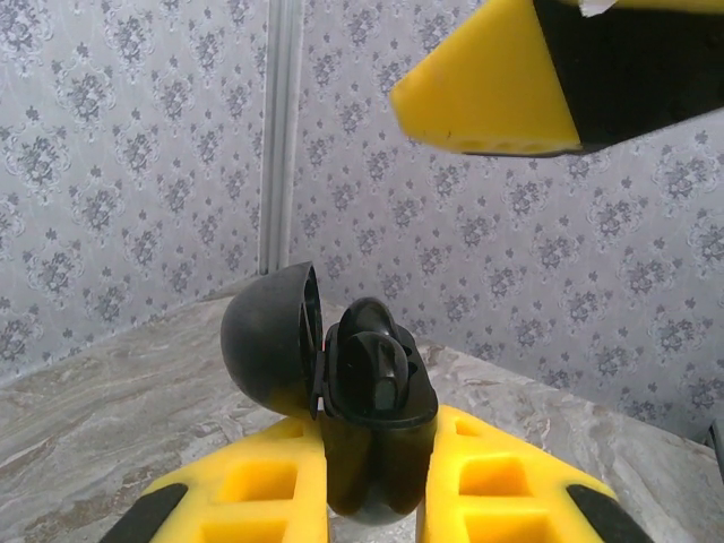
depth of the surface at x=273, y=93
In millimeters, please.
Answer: 731 mm or so.
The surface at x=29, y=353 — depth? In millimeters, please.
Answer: Approximately 513 mm.
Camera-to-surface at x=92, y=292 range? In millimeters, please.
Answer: Somewhere near 560 mm.
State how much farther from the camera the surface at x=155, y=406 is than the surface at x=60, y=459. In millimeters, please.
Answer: Looks like 76 mm.
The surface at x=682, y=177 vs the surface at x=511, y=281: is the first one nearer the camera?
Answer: Yes
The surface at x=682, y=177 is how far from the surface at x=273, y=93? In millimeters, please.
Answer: They're about 599 mm apart.
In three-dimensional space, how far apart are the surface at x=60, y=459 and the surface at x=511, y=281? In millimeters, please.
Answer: roughly 579 mm
